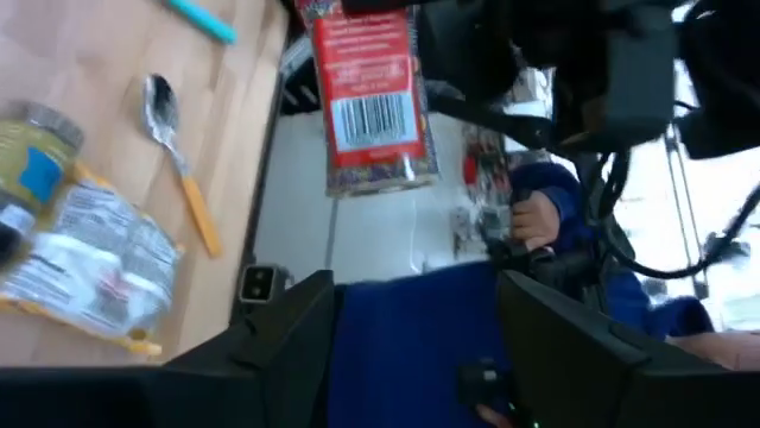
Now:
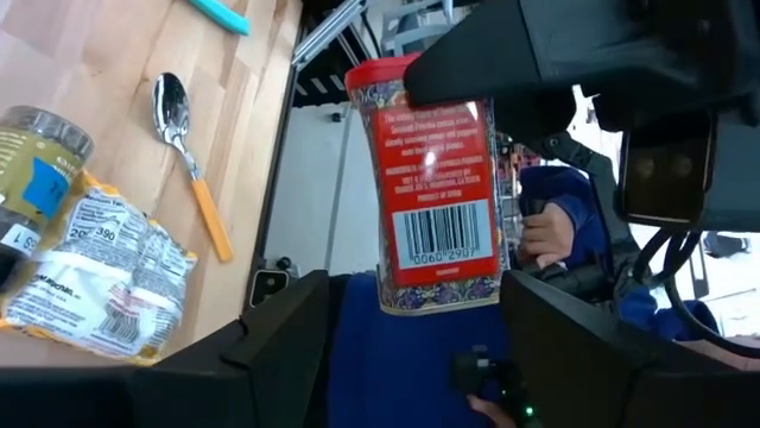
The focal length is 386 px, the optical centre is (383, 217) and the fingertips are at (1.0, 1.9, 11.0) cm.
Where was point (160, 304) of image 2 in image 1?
[149, 289]
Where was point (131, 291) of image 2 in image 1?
[120, 275]
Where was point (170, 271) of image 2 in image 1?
[159, 259]
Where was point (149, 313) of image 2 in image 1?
[137, 296]
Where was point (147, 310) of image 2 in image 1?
[136, 294]
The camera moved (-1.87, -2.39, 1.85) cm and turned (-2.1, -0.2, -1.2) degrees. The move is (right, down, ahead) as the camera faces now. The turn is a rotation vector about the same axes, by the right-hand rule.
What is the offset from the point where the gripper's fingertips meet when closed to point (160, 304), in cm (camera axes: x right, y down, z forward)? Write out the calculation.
Match in image 1: (149, 289)
Lens distortion: small
With the camera's turn undone = (149, 289) rotated by (2.1, 0.2, 1.2) degrees = (151, 269)
Parallax in y = 269 - 304 = -35 px
Pixels from centre = 269 - 217 = 52 px
Depth = (focal length × move down - pixels from centre × move ahead) / parallax = (386 × (-2.39) - 52 × 1.85) / (-35) = (-922.54 - 96.2) / (-35) = -1018.74 / (-35) = 29.1 cm
Right of the camera ≈ -17.0 cm
Down from the camera ≈ 6.7 cm
Offset = (right, down, depth) - fingertips = (-17.0, 6.7, 29.1) - (1.0, 1.9, 11.0) = (-18.0, 4.8, 18.1) cm
Would the fingertips close on that exact spot? no
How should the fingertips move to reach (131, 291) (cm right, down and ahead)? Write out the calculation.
Match in image 1: (120, 275)
Lens distortion: small
With the camera's turn undone = (120, 275) rotated by (2.1, 0.2, 1.2) degrees = (122, 255)
Parallax in y = 255 - 291 = -36 px
Pixels from centre = 255 - 217 = 38 px
Depth = (focal length × move down - pixels from centre × move ahead) / parallax = (386 × (-2.39) - 38 × 1.85) / (-36) = (-922.54 - 70.3) / (-36) = -992.84 / (-36) = 27.6 cm
Right of the camera ≈ -18.3 cm
Down from the camera ≈ 5.4 cm
Offset = (right, down, depth) - fingertips = (-18.3, 5.4, 27.6) - (1.0, 1.9, 11.0) = (-19.3, 3.5, 16.6) cm
Would the fingertips close on that exact spot? no
